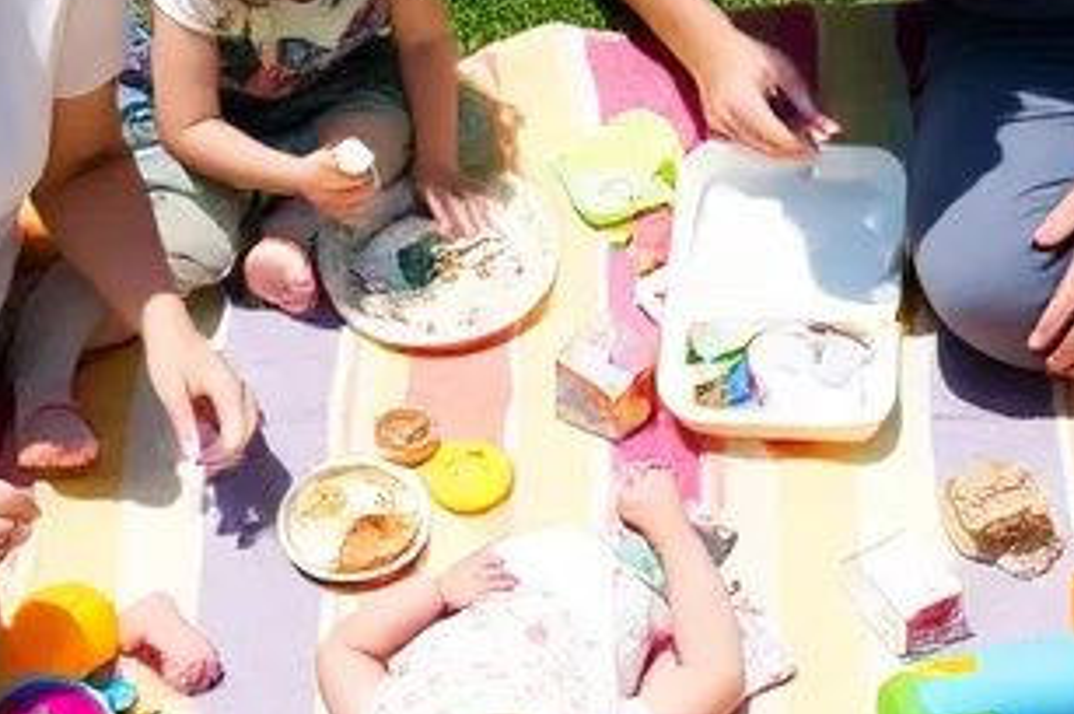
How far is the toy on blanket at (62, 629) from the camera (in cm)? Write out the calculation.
Endpoints: (3, 632), (121, 632)
True span ≈ 14.9 cm
Span in pixels = 121 - 3 = 118 px
Focal length ≈ 2560 px
Distance from the camera = focal length · true span / span in pixels = 2560 · 14.9 / 118 = 323.3 cm
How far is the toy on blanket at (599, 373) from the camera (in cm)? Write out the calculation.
Endpoints: (608, 319), (608, 441)
True span ≈ 16.4 cm
Span in pixels = 441 - 319 = 122 px
Distance from the camera = focal length · true span / span in pixels = 2560 · 16.4 / 122 = 344.1 cm
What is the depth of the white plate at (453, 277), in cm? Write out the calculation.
Endpoints: (336, 313), (559, 231)
True span ≈ 34.0 cm
Span in pixels = √((559 - 336)² + (313 - 231)²) = 238 px
Distance from the camera = focal length · true span / span in pixels = 2560 · 34.0 / 238 = 365.7 cm
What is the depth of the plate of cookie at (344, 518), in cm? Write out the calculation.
Endpoints: (275, 524), (430, 523)
True span ≈ 20.4 cm
Span in pixels = √((430 - 275)² + (524 - 523)²) = 155 px
Distance from the camera = focal length · true span / span in pixels = 2560 · 20.4 / 155 = 336.9 cm
